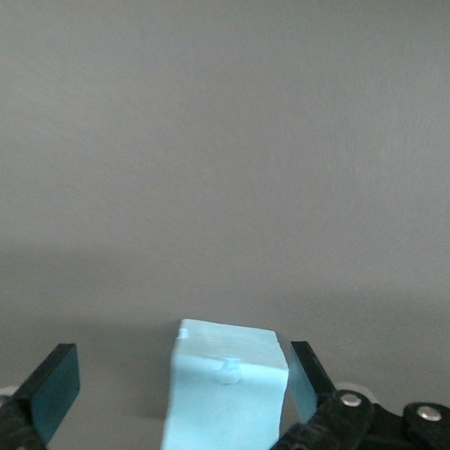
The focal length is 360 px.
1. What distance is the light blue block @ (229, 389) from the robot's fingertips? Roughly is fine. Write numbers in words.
five centimetres
